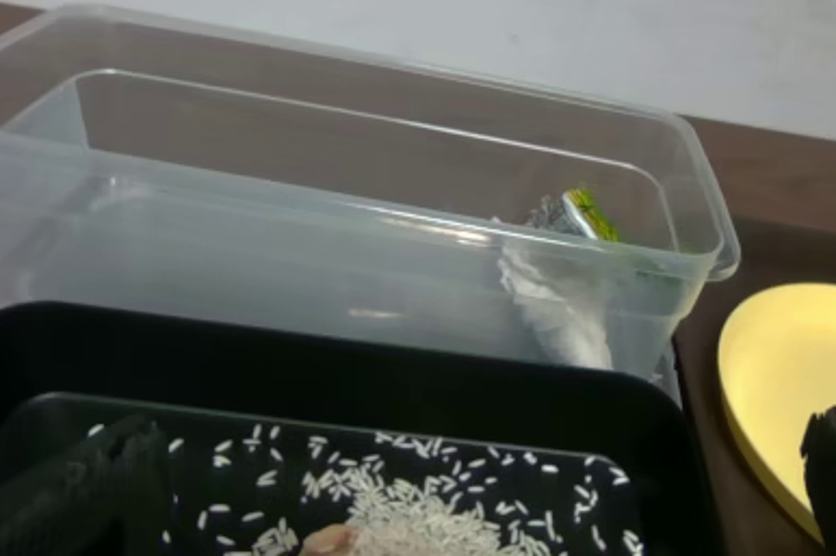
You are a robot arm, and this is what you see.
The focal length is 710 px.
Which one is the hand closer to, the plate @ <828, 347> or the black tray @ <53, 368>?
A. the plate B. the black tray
B. the black tray
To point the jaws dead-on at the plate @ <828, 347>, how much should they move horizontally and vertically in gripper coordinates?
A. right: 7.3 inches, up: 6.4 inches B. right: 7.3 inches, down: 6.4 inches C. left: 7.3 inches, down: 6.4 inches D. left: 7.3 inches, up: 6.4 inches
B. right: 7.3 inches, down: 6.4 inches
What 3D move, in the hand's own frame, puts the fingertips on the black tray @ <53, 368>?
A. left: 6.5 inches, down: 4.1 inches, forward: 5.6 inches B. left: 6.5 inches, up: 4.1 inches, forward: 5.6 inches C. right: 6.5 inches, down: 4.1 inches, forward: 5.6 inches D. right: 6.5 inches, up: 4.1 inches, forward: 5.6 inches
A. left: 6.5 inches, down: 4.1 inches, forward: 5.6 inches
